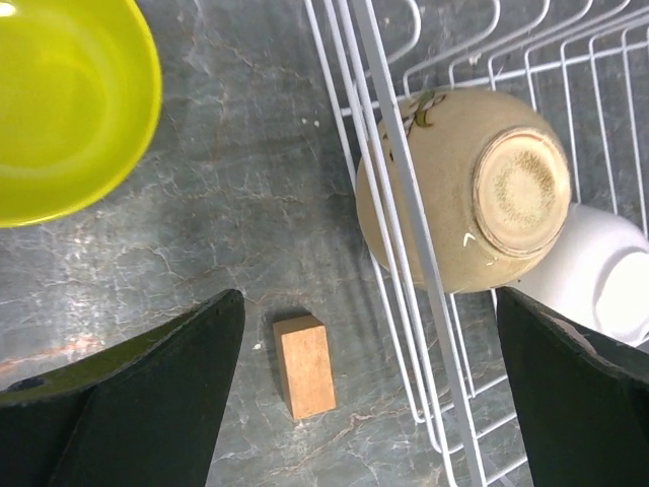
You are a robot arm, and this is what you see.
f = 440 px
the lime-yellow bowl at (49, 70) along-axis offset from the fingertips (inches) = 4.1
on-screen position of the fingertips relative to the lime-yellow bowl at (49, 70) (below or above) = below
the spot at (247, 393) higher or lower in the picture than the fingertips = lower
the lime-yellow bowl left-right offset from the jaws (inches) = 5.6 to the left
